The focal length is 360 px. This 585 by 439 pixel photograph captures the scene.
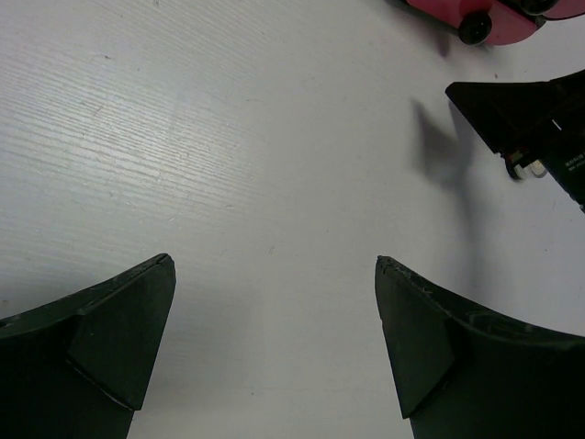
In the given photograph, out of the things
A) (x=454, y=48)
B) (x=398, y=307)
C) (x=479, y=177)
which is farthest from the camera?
(x=479, y=177)

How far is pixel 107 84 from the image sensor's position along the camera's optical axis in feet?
0.730

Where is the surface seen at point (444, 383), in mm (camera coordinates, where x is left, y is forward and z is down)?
(-35, 83, 38)

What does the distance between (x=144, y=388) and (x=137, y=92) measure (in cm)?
18.6

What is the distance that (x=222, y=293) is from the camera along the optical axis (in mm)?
266

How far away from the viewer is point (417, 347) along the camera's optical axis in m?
0.100

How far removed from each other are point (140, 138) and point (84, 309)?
0.171 meters

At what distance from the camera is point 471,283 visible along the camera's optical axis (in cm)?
43.5

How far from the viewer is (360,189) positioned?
13.23 inches

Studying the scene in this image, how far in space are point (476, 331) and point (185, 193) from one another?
214 millimetres

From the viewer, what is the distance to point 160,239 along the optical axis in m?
0.241

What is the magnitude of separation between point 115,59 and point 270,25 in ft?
0.401

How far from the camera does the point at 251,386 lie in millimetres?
280

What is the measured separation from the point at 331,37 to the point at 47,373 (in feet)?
1.047

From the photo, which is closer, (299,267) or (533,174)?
(299,267)

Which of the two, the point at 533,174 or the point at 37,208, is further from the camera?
the point at 533,174

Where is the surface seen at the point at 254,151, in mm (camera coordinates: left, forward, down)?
(29, 278, -53)

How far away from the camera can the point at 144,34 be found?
23.3 cm

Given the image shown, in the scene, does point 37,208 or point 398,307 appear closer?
point 398,307

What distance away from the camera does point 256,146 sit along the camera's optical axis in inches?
10.95

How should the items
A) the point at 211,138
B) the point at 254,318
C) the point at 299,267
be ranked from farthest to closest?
the point at 299,267
the point at 254,318
the point at 211,138

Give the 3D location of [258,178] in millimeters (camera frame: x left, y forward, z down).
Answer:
(26, 280, -32)

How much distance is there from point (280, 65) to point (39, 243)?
211 millimetres
